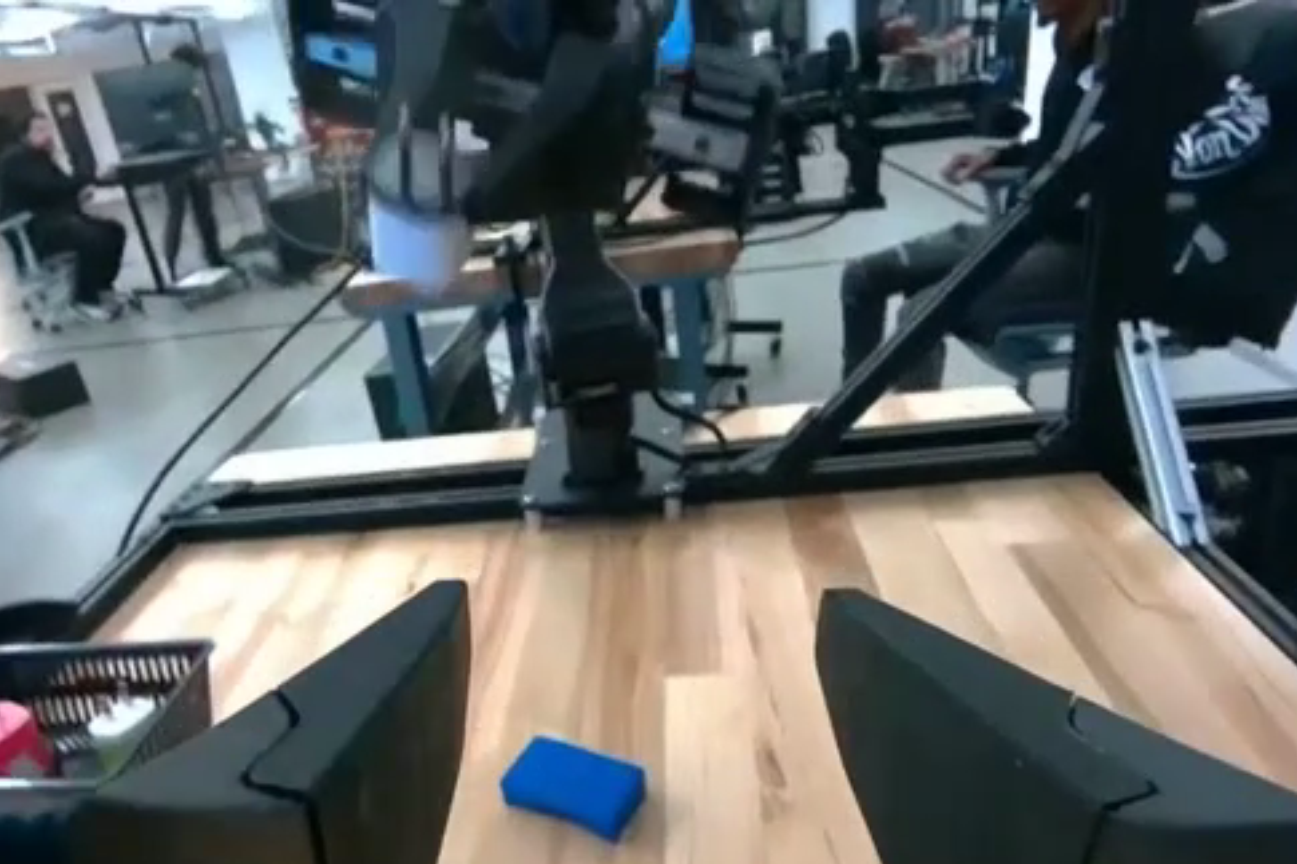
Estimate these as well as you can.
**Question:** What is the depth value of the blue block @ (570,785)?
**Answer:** Maybe 40.4 centimeters.

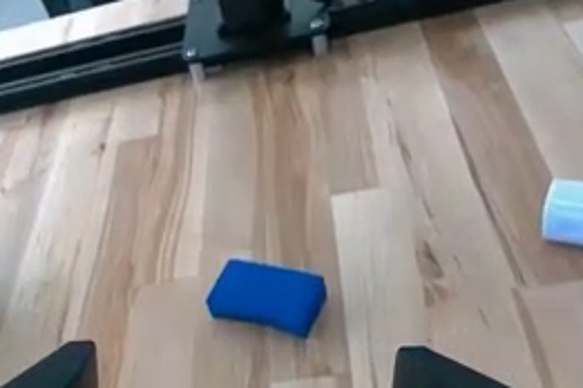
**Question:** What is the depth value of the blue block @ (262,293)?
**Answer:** Maybe 41.2 centimeters.

